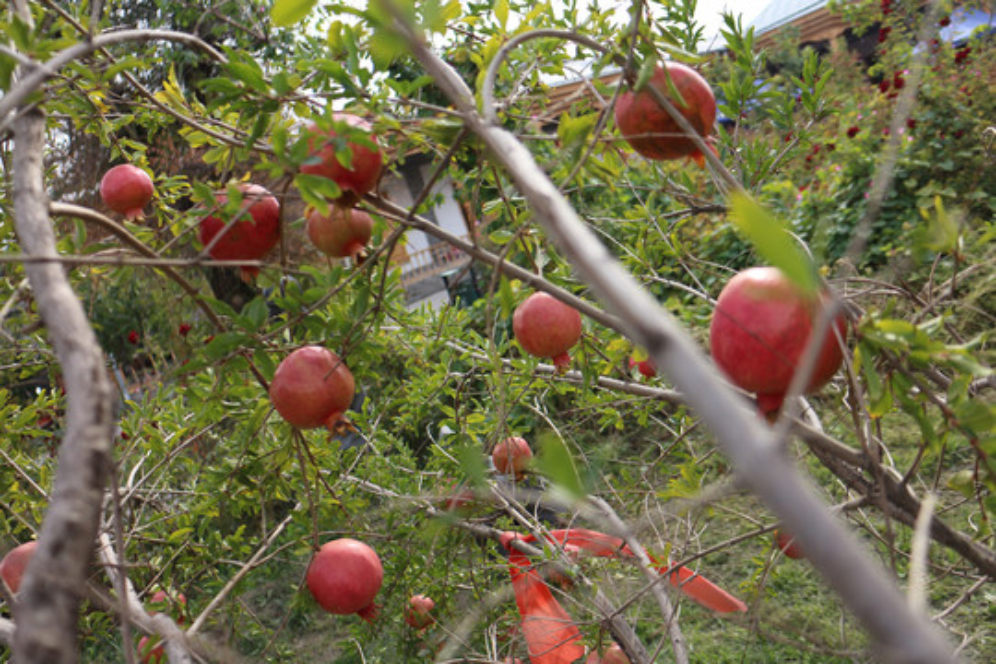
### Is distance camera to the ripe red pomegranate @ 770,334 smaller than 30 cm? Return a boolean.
False

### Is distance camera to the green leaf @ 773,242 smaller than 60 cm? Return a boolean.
True

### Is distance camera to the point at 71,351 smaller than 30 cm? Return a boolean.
False

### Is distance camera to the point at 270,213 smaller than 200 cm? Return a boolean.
True

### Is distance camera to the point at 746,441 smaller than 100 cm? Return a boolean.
True

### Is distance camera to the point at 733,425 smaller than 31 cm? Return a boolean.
False

